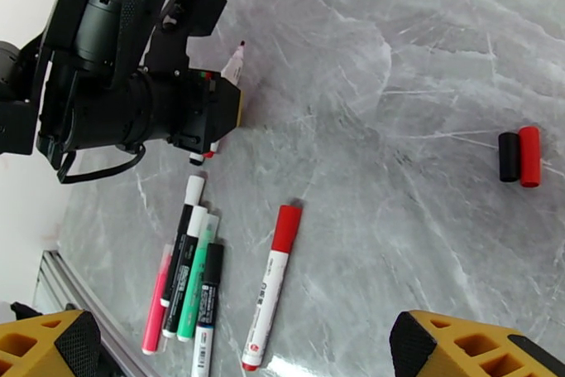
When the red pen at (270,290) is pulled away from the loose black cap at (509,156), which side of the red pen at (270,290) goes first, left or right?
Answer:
Left.
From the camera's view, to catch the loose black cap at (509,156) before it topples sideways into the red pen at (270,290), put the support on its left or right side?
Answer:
Left.
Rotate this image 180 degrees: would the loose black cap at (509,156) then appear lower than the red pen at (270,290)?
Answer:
Yes.
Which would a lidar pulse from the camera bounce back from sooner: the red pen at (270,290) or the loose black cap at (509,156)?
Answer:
The loose black cap.
